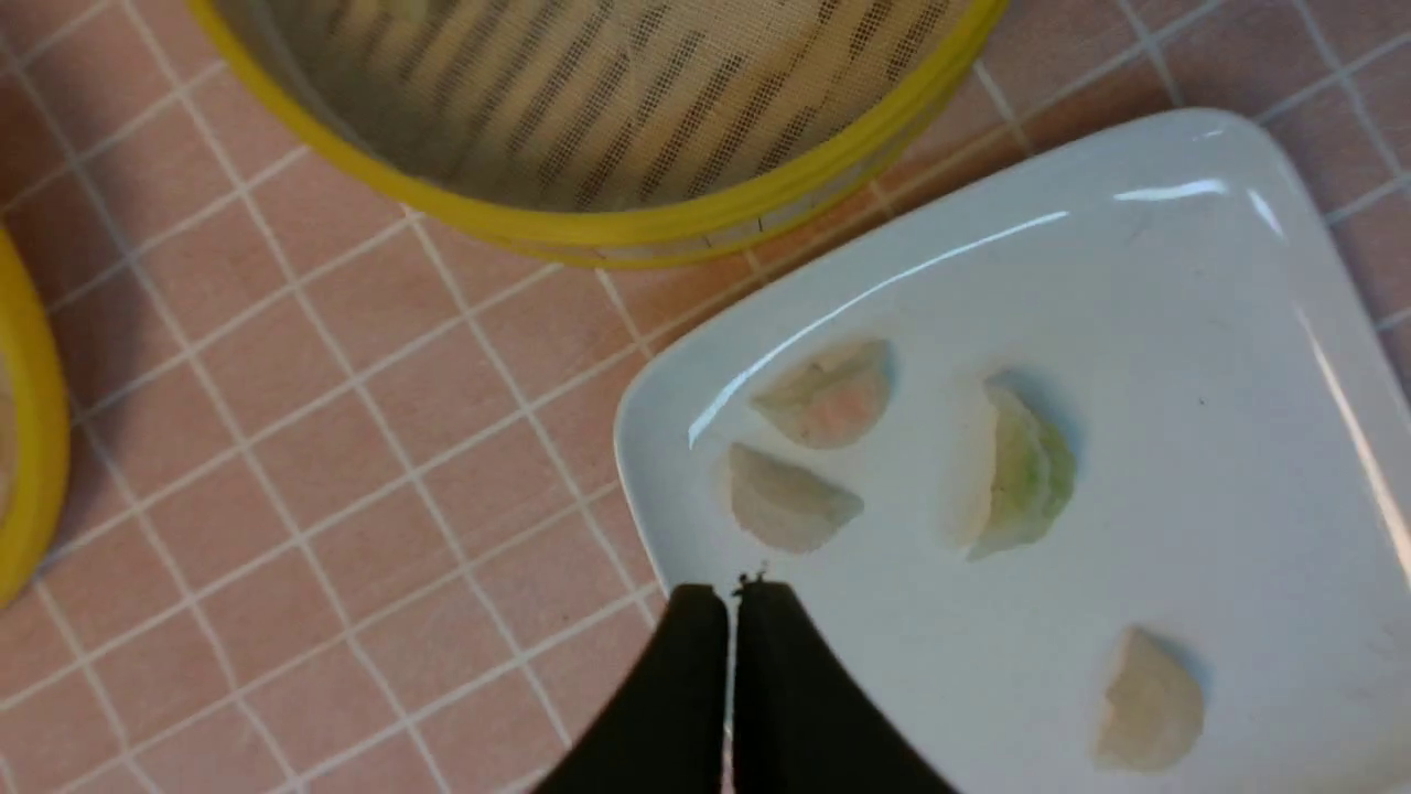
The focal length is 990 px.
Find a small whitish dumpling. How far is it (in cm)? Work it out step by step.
Position in the image: (790, 505)
Edges: (730, 486), (840, 528)
Span in the image = sqrt((840 - 730)^2 + (528 - 486)^2) = 118 px
True span: about 4.0 cm
Depth = focal length * true span / span in the image = 990 * 4.0 / 118 = 33.6 cm
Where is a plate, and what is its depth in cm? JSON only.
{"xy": [1124, 274], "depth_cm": 32.7}
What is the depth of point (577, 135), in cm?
31.1
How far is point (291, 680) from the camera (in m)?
0.36
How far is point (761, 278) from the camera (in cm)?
33.9
